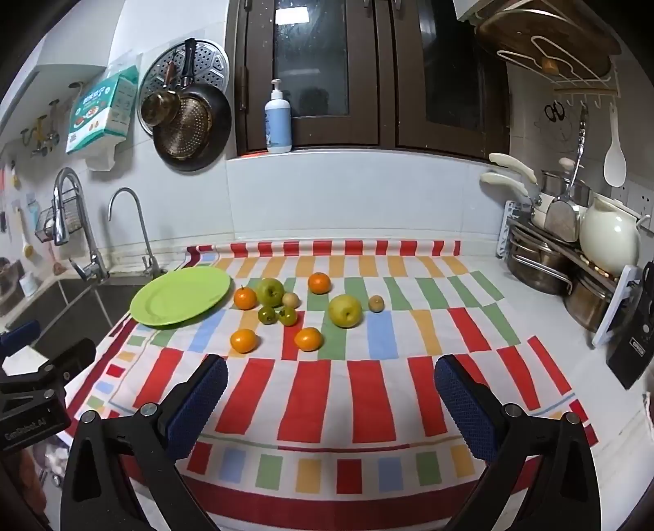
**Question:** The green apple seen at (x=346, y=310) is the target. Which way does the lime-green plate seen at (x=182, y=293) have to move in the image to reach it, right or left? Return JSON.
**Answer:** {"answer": "right"}

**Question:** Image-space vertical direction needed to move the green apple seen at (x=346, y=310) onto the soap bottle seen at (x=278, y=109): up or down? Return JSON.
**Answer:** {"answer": "up"}

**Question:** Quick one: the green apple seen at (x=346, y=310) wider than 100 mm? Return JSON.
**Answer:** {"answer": false}

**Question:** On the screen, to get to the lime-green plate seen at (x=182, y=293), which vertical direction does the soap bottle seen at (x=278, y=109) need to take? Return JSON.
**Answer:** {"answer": "down"}

